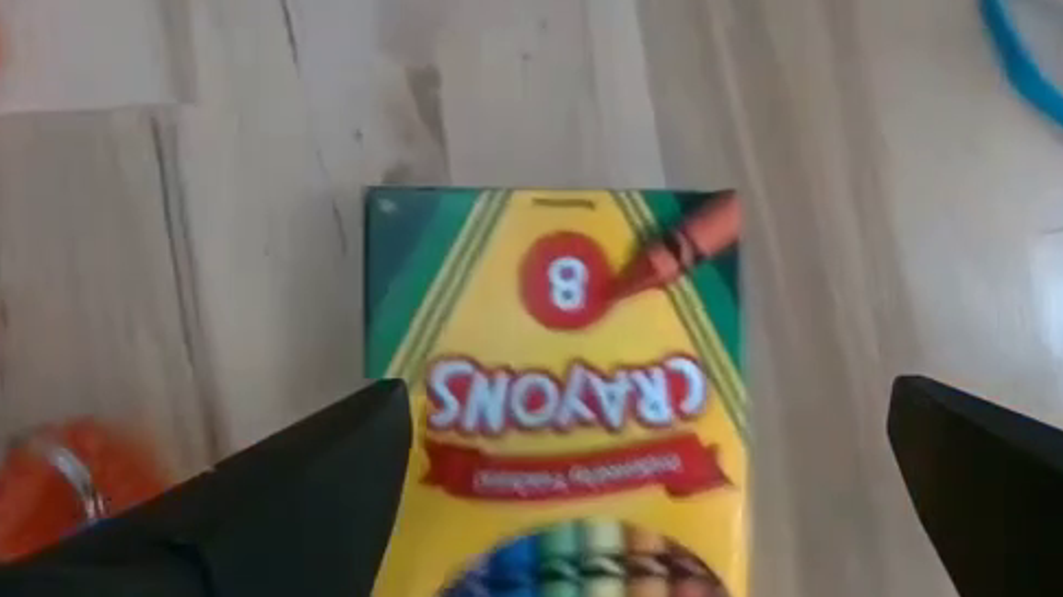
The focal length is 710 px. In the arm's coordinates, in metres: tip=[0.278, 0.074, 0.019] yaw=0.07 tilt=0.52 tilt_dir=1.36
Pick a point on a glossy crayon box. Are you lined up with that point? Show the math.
Glossy crayon box: pixel (567, 567)
Where the gripper would land: (638, 395)
Error right in the image ~ -0.013 m
Error up in the image ~ -0.030 m
Image right, in the arm's axes = (cos(yaw), sin(yaw)) = (cos(0.07), sin(0.07)) = (0.998, 0.070)
Image up, in the arm's axes = (-sin(yaw), cos(yaw)) = (-0.070, 0.998)
Move = error right * image right + error up * image up = -0.013 * (0.998, 0.070) + (-0.030) * (-0.070, 0.998) = (-0.011, -0.031) m
New position = tip + move = (0.278, 0.074) + (-0.011, -0.031) = (0.267, 0.043) m
Distance to move = sqrt((-0.011)**2 + (-0.031)**2) = 0.033 m
Lined up (within 0.02 m)? 0.033 >= 0.02, so no
